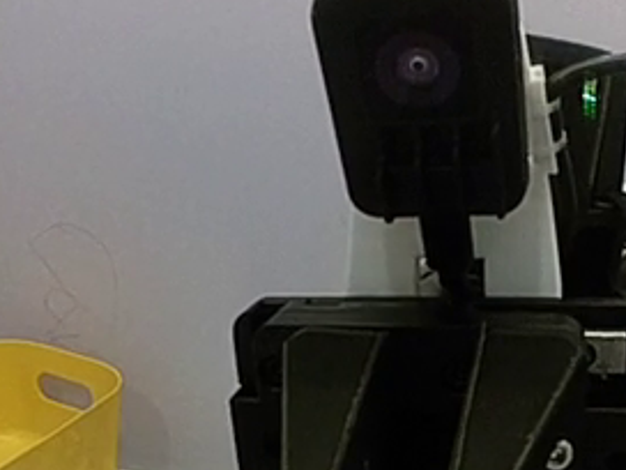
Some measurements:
Next: the surface at (194, 326) or the surface at (371, 10), which is closer to the camera? The surface at (371, 10)
From the viewpoint of this shot, is the surface at (417, 362) under 0.1 m away? No
What's the length of the vector from the surface at (415, 399) to the surface at (417, 362)? Roughly 0.009 m
How far do you reckon the surface at (164, 240) is from the surface at (113, 346)? Roughly 0.141 m
Is the distance from the camera to the surface at (415, 399) greater than the distance to the surface at (113, 346)? No
